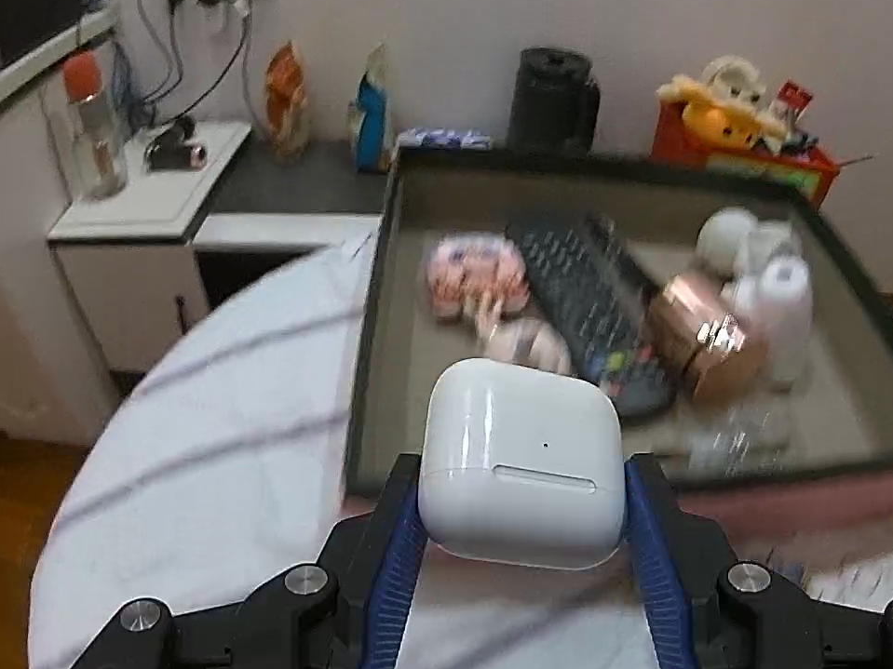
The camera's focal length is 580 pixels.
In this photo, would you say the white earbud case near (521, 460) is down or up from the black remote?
Down

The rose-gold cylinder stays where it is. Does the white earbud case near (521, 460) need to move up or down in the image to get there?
Up

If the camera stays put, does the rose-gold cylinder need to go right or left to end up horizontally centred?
Left

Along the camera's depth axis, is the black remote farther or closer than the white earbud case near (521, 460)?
Farther

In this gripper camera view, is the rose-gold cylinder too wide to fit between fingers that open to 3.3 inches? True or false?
False

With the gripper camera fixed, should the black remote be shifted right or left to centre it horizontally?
Left

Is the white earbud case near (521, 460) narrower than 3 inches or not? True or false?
True

